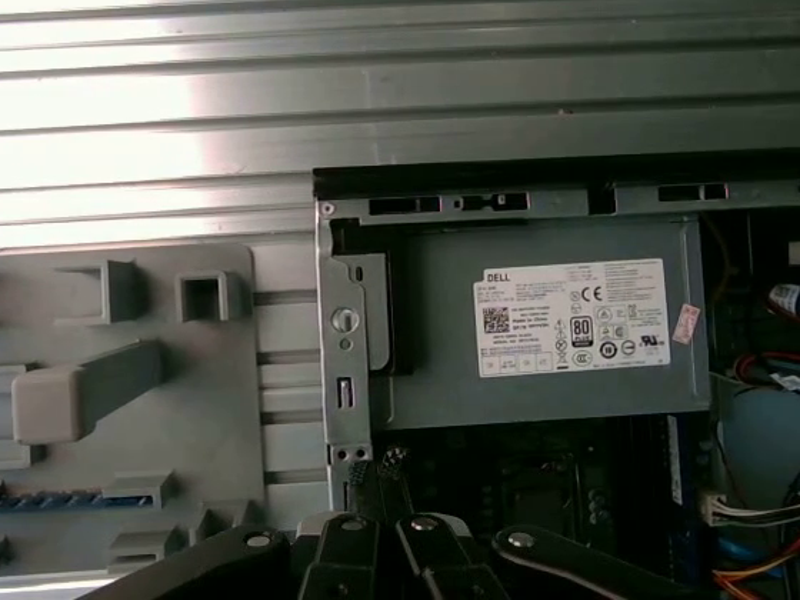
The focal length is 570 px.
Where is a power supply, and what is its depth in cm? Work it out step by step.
Position in the image: (543, 329)
Endpoints: (396, 326), (678, 318)
Apparent span = √((678 - 396)² + (326 - 318)²) = 282 px
Actual span ≈ 11.4 cm
Distance = focal length · actual span / apparent span = 570 · 11.4 / 282 = 23.0 cm
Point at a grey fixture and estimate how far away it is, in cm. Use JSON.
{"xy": [86, 342], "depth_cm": 37.0}
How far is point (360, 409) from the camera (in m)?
0.21
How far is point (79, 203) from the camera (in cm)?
38.0
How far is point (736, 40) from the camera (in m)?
0.39
